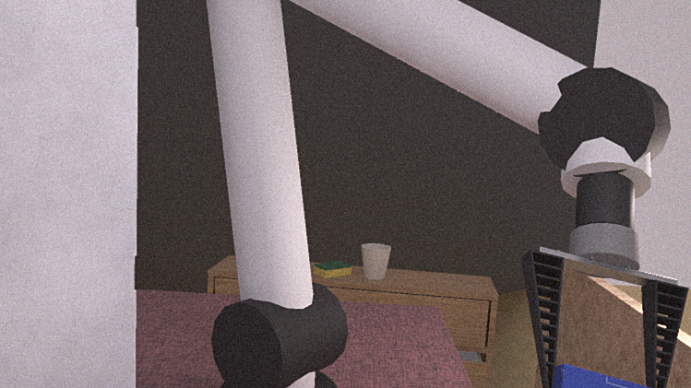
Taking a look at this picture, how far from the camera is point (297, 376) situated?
0.621 meters

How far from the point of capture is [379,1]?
1.938ft

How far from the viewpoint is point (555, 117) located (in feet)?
1.852

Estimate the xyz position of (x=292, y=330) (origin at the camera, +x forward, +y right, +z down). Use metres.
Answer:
(0.608, -0.055, 0.142)

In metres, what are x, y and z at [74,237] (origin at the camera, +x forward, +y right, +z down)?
(0.250, -0.115, 0.018)

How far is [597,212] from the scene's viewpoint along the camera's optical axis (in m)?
0.523

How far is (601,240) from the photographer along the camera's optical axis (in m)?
0.504

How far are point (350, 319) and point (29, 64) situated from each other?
0.841 metres

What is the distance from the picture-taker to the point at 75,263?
0.824 ft

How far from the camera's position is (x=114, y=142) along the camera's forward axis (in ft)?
0.844

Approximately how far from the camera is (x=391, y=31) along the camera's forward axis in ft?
1.960

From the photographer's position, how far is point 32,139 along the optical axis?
0.233 metres

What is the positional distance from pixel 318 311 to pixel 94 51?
1.490 feet

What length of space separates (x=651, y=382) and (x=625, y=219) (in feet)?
0.458

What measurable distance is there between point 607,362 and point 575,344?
0.399 feet

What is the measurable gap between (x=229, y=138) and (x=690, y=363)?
0.559 meters

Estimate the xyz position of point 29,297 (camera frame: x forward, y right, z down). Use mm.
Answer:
(239, -128, 42)

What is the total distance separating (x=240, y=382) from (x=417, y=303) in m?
1.046
